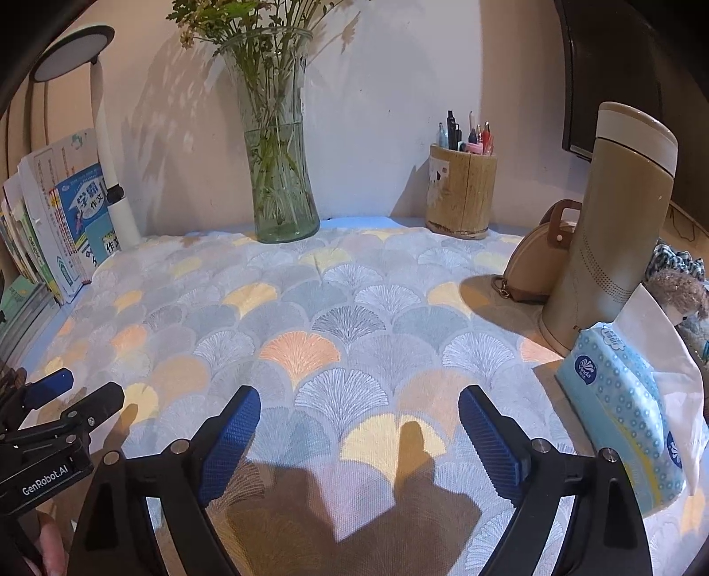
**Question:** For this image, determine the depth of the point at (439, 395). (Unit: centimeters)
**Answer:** Around 15.7 cm

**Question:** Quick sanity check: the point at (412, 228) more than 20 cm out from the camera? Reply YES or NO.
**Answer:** YES

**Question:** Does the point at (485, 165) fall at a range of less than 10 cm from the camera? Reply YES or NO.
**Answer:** NO

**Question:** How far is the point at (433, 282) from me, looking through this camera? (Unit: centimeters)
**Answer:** Around 24.6 cm

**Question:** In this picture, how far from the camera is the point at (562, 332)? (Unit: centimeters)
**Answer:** Around 16.8 cm

